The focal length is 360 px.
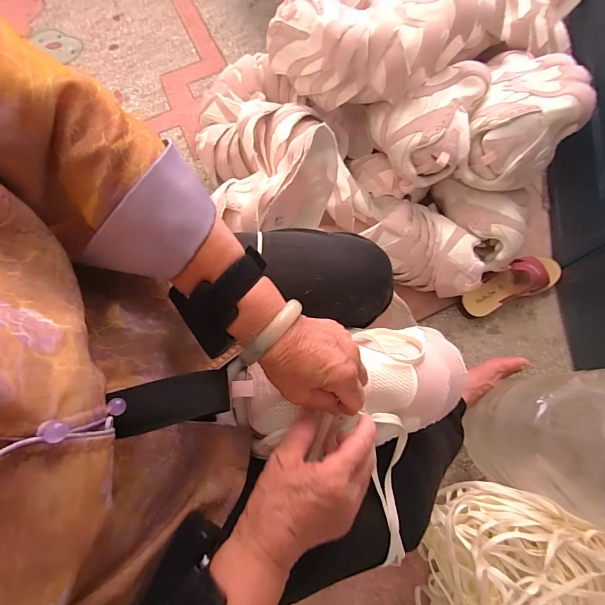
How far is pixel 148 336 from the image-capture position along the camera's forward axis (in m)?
0.310

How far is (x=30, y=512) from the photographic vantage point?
6.41 inches

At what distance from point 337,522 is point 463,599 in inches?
15.46

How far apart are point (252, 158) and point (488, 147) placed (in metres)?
0.426

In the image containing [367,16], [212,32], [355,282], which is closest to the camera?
[355,282]

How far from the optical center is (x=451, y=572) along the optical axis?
20.58 inches

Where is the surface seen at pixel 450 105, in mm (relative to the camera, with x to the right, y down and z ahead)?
(257, -342, 629)

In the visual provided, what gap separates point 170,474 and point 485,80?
2.502ft

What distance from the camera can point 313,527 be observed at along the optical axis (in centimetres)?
26.3

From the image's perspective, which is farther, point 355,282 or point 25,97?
point 355,282

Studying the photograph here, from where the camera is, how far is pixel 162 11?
41.00 inches

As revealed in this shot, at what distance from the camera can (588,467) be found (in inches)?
17.39

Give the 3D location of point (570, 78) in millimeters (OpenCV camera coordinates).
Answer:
(463, -387, 627)

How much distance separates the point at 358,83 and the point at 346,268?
1.483ft

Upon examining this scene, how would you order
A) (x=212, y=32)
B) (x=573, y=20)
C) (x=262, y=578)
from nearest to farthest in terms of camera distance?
(x=262, y=578), (x=573, y=20), (x=212, y=32)

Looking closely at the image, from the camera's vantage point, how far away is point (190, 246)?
9.68 inches

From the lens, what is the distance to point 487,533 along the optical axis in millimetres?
490

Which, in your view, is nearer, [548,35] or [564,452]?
[564,452]

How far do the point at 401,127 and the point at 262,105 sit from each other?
0.275 meters

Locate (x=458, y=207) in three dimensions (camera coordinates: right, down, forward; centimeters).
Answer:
(31.7, -19.2, 73.5)

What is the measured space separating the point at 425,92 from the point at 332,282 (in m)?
0.479

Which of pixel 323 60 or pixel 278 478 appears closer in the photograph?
pixel 278 478

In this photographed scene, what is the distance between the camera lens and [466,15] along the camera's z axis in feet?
1.909
